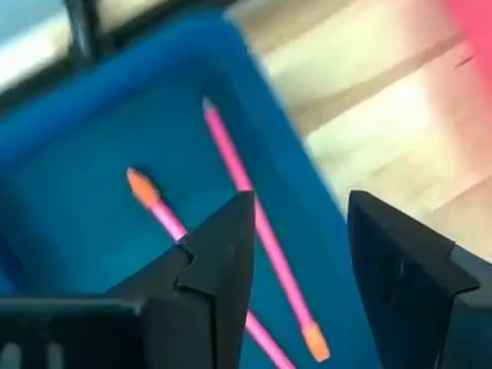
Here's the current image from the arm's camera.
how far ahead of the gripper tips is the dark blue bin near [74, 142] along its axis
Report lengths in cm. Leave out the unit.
14.3
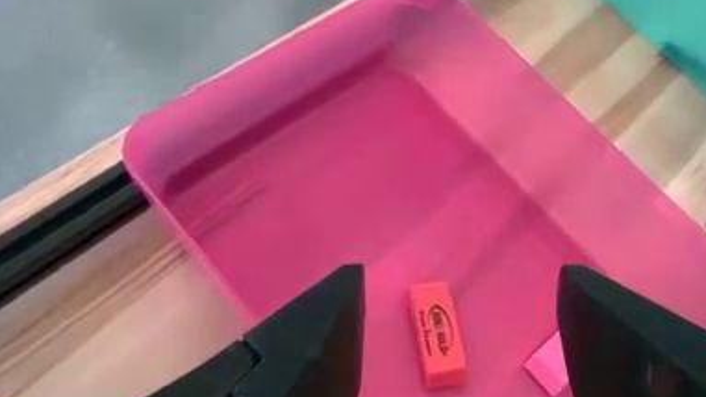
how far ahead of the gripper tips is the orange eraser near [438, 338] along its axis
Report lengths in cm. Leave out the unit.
15.7
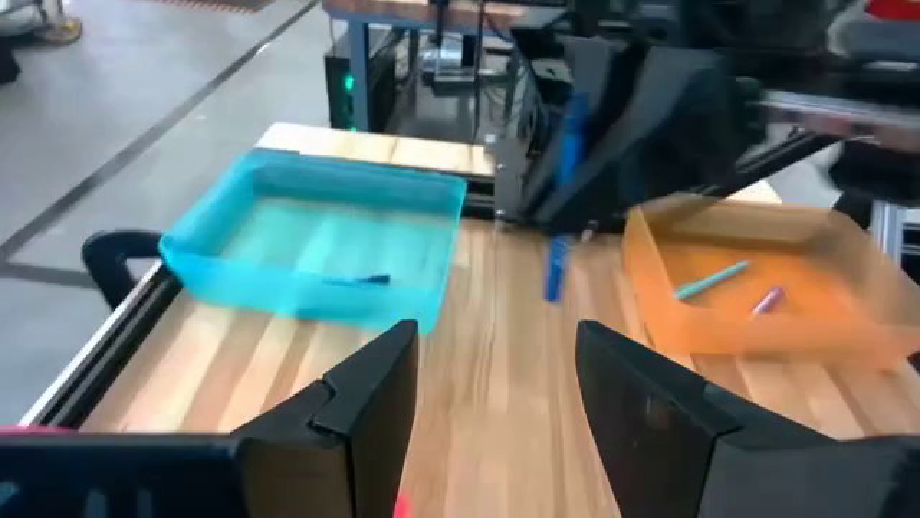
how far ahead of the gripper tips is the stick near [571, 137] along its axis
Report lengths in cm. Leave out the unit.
9.8
